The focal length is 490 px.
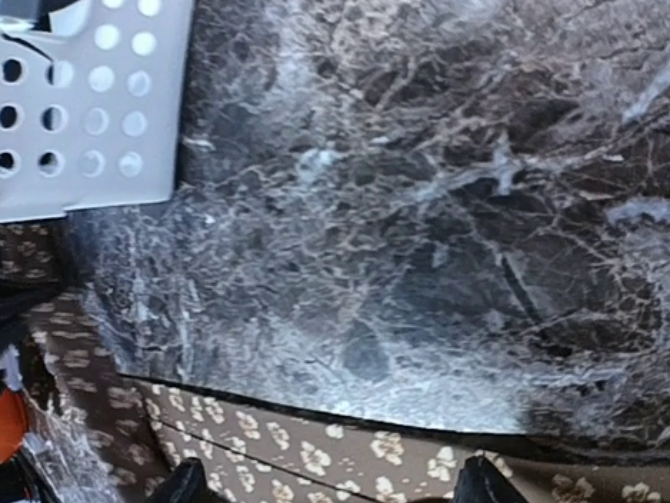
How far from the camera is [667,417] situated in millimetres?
81

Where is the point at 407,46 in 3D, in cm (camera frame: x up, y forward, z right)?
(5.1, 11.4, 1.8)

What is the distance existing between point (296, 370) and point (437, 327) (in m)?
0.055

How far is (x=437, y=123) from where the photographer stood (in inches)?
4.38

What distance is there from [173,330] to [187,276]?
0.030m

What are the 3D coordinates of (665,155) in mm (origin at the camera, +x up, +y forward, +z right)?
(18, 78, 64)

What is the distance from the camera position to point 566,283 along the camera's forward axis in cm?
9.5

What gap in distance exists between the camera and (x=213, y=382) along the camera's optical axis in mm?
186

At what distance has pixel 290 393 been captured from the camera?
0.155 metres

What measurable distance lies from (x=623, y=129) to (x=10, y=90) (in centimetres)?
16.2

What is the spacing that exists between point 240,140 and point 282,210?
0.100 feet

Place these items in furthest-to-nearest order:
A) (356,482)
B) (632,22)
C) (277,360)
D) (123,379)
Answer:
(123,379) → (277,360) → (356,482) → (632,22)

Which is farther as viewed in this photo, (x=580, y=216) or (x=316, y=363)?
(x=316, y=363)

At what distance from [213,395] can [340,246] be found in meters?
0.094

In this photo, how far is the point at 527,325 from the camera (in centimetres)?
10.2

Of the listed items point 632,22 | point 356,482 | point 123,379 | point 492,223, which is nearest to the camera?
point 632,22

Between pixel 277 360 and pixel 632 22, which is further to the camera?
pixel 277 360

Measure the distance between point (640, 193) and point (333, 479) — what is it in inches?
4.69

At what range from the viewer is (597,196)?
88mm

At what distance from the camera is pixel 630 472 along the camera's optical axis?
0.080 meters

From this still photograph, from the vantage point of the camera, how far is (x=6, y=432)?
1.490 feet

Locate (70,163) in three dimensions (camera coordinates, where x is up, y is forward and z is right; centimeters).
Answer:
(2.9, 14.7, -8.9)

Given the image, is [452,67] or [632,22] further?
[452,67]
